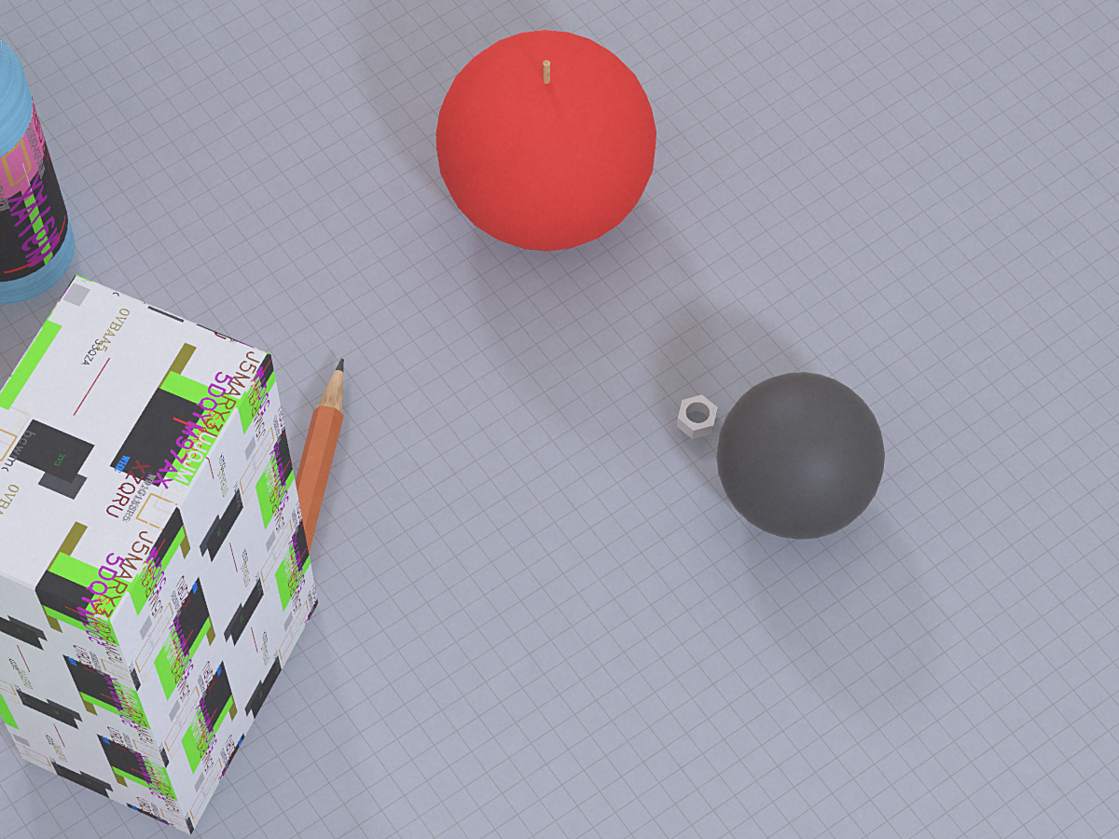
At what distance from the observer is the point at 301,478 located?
85.7 cm

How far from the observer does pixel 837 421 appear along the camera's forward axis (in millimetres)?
819

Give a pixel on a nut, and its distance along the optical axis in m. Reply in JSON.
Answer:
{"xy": [699, 406], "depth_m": 0.880}

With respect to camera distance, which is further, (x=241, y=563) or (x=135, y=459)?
(x=241, y=563)

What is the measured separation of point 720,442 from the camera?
32.98 inches

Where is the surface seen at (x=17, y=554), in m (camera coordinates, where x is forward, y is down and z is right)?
(0.665, 0.036, -0.145)

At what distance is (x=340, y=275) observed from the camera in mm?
909

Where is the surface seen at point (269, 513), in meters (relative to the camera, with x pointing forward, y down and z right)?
(0.752, 0.028, -0.088)

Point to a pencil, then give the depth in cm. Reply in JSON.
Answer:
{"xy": [320, 452], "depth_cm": 86.2}

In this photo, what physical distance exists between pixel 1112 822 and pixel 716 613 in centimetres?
14.7

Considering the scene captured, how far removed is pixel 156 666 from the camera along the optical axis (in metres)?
0.705

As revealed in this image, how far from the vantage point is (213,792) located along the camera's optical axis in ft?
2.663

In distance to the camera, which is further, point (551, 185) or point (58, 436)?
point (551, 185)

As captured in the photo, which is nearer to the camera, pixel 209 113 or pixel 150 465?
pixel 150 465

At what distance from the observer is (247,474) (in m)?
0.717

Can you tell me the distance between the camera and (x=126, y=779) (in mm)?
783

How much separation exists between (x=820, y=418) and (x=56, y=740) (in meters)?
0.267

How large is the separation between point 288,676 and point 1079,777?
10.41 inches

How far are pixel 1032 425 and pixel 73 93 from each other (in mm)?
381
